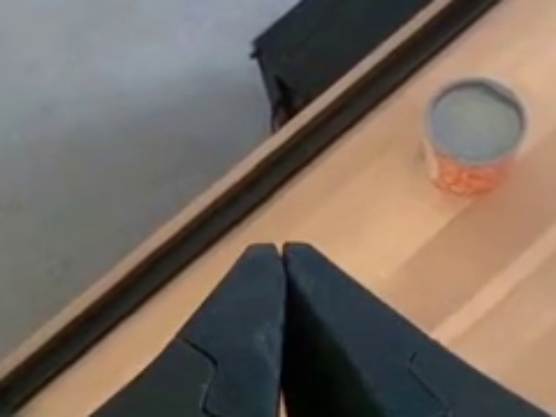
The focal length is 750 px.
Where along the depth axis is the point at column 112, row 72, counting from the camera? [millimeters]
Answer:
1628 mm
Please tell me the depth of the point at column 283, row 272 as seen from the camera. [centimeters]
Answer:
9.5 cm
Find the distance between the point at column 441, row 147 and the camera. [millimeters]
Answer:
505 mm
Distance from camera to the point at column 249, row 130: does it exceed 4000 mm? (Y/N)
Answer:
N
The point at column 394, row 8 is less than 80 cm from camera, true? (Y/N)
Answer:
N
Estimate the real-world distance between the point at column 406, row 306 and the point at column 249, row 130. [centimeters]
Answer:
103.5 cm
